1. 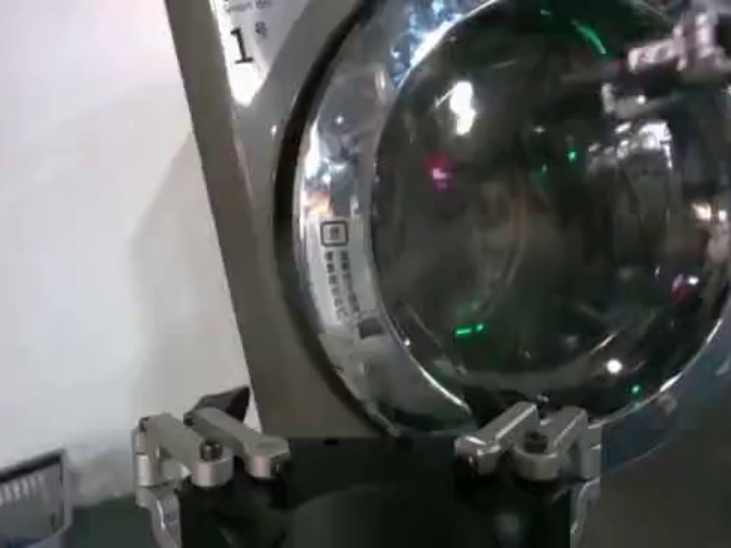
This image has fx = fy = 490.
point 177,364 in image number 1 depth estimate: 1077 millimeters
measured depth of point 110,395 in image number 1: 1071 millimeters
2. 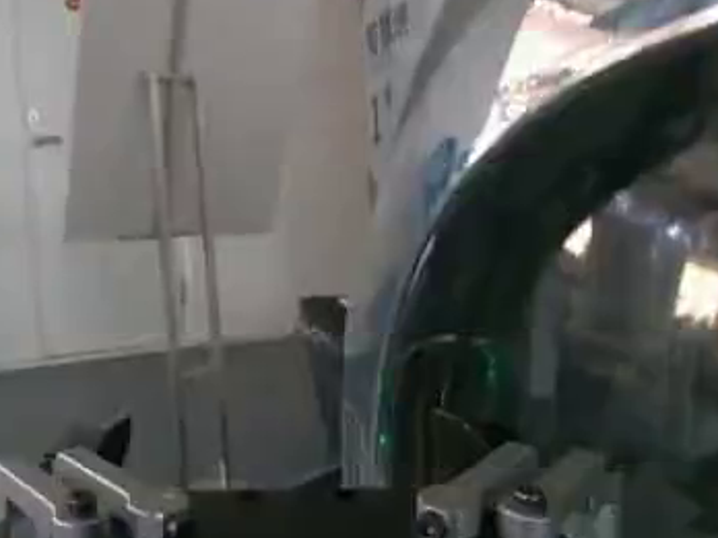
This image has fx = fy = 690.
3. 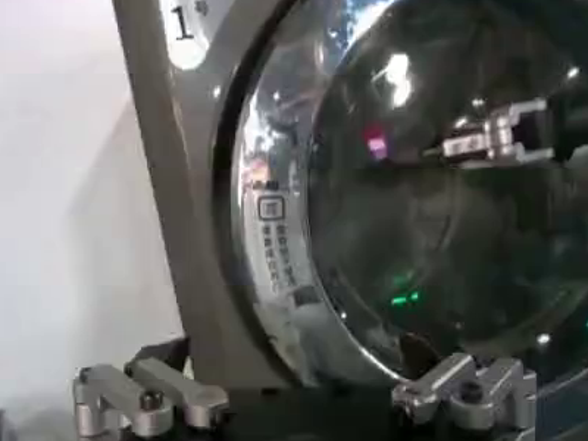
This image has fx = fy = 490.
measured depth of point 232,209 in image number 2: 1562 millimeters
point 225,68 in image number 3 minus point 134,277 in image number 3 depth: -625 millimeters
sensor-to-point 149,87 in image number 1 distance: 1013 millimeters
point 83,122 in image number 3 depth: 1040 millimeters
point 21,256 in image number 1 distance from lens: 1021 millimeters
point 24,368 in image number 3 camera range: 1073 millimeters
